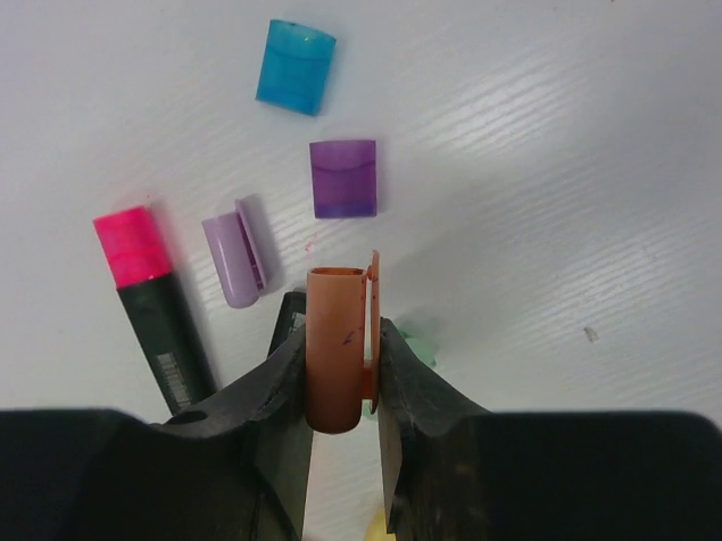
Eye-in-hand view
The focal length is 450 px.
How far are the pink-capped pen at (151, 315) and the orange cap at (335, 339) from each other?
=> Best guess: 12.6 centimetres.
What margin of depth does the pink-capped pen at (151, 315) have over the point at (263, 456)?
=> 12.9 centimetres, approximately.
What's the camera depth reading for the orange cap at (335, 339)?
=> I'd estimate 11.1 centimetres.
